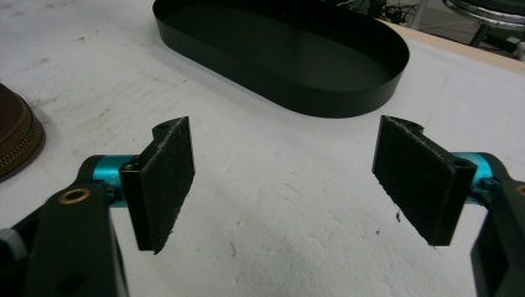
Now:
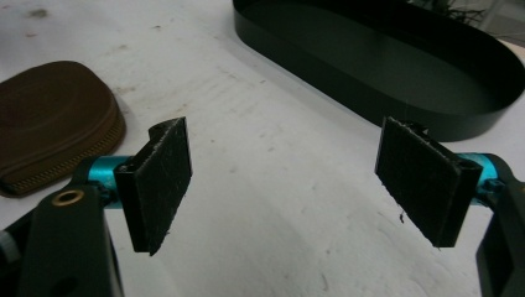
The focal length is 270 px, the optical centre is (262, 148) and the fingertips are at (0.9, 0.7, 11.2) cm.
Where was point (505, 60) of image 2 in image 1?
[396, 42]
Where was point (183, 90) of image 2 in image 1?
[106, 96]
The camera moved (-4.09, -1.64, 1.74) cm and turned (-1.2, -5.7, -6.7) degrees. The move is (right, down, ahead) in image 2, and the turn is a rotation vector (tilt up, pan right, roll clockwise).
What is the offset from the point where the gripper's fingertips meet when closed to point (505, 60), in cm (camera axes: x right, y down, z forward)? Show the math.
In image 1: (396, 42)
Lens distortion: small
Without the rotation = (396, 42) rotated by (1.2, 5.7, 6.7) degrees = (446, 48)
Parallax in x = 446 - 505 = -59 px
Pixels from centre = 446 - 262 = 184 px
Depth = (focal length * move right - pixels from centre * move ahead) / parallax = (270 * (-4.09) - 184 * 1.74) / (-59) = (-1104.3 - 320.16) / (-59) = -1424.46 / (-59) = 24.1 cm
Right of the camera: about 21.9 cm
Down from the camera: about -7.9 cm
From the fingertips = (right, down, depth) - fingertips = (21.9, -7.9, 24.1) - (0.9, 0.7, 11.2) = (21.0, -8.6, 12.9) cm
Between the fingers? no
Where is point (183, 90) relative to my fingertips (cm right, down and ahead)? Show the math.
In image 1: (106, 96)
Lens distortion: small
Without the rotation = (106, 96) rotated by (1.2, 5.7, 6.7) degrees = (146, 77)
Parallax in x = 146 - 183 = -37 px
Pixels from centre = 146 - 262 = -116 px
Depth = (focal length * move right - pixels from centre * move ahead) / parallax = (270 * (-4.09) - (-116) * 1.74) / (-37) = (-1104.3 - (-201.84)) / (-37) = -902.46 / (-37) = 24.4 cm
Right of the camera = (x - centre x) * depth / focal length = (183 - 262) * 24.4 / 270 = -7.1 cm
Down from the camera = (y - centre y) * depth / focal length = (90 - 148) * 24.4 / 270 = -5.2 cm
From the fingertips = (right, down, depth) - fingertips = (-7.1, -5.2, 24.4) - (0.9, 0.7, 11.2) = (-8.0, -5.9, 13.2) cm
Between the fingers? no
